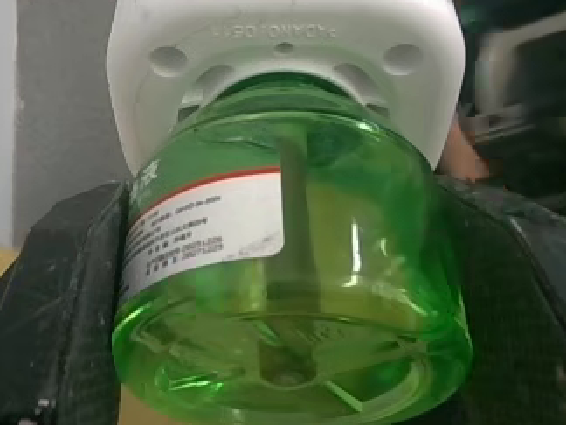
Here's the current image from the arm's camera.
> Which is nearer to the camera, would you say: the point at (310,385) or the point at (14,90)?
The point at (310,385).
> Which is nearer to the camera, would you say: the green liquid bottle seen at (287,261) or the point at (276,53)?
The green liquid bottle seen at (287,261).
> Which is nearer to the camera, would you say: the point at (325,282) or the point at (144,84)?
The point at (325,282).
